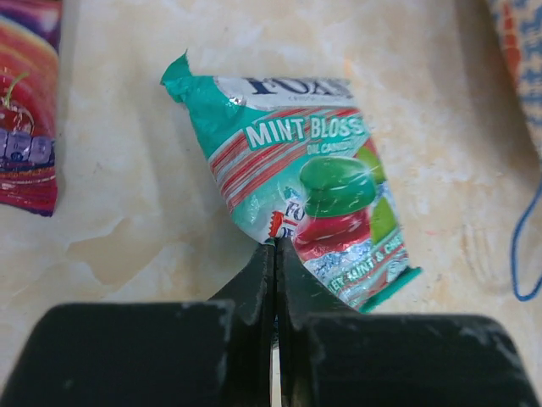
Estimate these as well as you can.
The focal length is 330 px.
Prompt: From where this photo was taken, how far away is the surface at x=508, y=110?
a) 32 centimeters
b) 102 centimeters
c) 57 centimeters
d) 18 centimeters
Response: a

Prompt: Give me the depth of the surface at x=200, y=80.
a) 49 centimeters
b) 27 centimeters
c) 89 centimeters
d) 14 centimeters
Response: d

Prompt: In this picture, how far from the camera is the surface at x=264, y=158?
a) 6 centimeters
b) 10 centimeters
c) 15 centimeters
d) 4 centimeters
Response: c

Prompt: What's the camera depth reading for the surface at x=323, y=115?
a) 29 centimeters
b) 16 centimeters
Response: b

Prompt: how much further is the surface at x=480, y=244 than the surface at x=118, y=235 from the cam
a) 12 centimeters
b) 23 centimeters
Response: a

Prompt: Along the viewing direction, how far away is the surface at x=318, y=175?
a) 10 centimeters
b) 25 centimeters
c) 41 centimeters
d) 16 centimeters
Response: d

